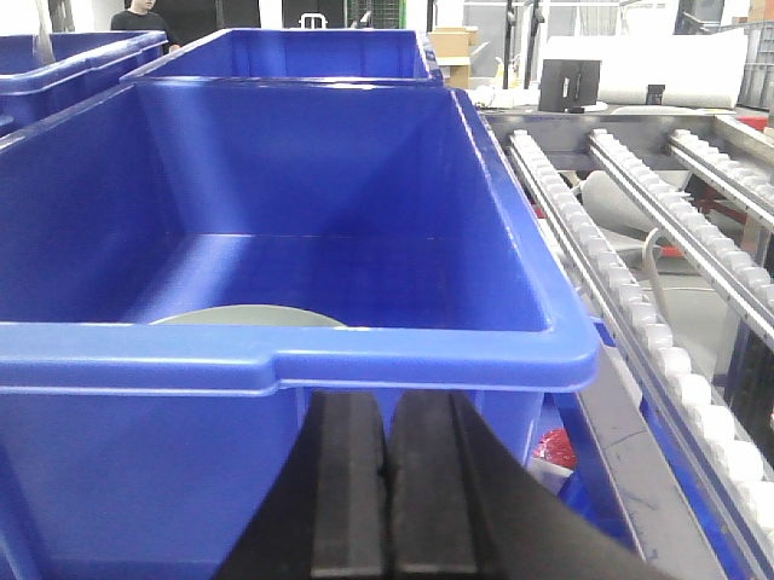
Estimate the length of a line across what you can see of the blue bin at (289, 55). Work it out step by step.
Physical span: about 33.7 cm
Opposite edges: (171, 53), (435, 58)
Apparent span = sqrt((435 - 171)^2 + (58 - 53)^2) = 264 px
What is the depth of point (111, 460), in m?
0.252
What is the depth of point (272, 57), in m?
1.029
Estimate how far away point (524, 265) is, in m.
0.267
